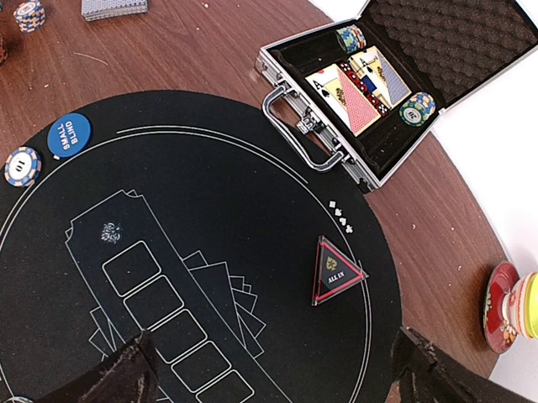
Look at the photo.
Compute the distance along the gripper's forward axis from the finger tips to the blue button. ~17.0 centimetres
What's the distance from my viewpoint to the triangular all-in marker? ~27.7 centimetres
How much lateral travel brings the tool tip in line with the triangular all-in marker? right: 6.3 centimetres
How far laterally do the gripper fingers have to travel to be aligned with the blue button? left: 20.2 centimetres
